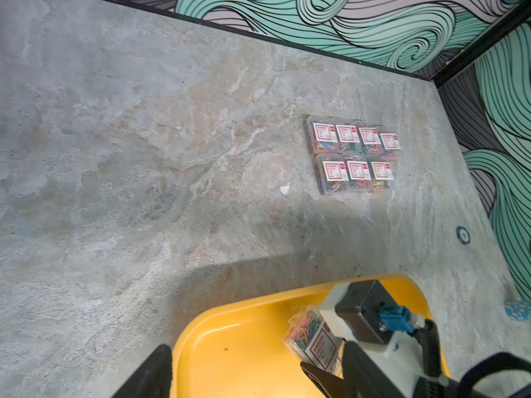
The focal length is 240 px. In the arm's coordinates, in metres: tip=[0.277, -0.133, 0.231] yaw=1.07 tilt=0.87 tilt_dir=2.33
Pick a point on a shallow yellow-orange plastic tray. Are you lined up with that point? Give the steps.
Shallow yellow-orange plastic tray: pixel (238, 380)
Where the gripper would land, going straight down: (203, 326)
Gap right in the picture ≈ 0.055 m
Gap up in the picture ≈ -0.061 m
Picture right, in the arm's axes = (cos(yaw), sin(yaw)) = (cos(1.07), sin(1.07)) = (0.480, 0.877)
Picture up, in the arm's axes = (-sin(yaw), cos(yaw)) = (-0.877, 0.480)
Move = gap right * picture right + gap up * picture up = 0.055 * (0.480, 0.877) + (-0.061) * (-0.877, 0.480) = (0.080, 0.019) m
Target = tip + move = (0.277, -0.133) + (0.080, 0.019) = (0.357, -0.114) m
Length of the move = sqrt(0.080^2 + 0.019^2) = 0.082 m
Lined up (within 0.02 m)? 0.082 >= 0.02, so no
